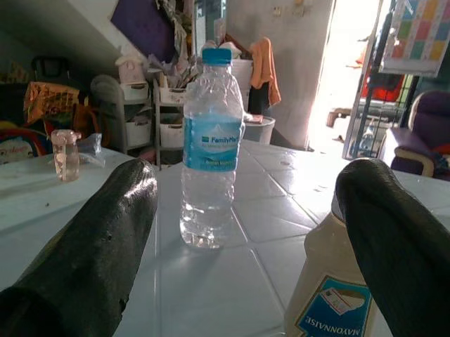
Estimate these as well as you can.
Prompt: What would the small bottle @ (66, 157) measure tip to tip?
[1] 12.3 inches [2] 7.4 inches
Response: [2] 7.4 inches

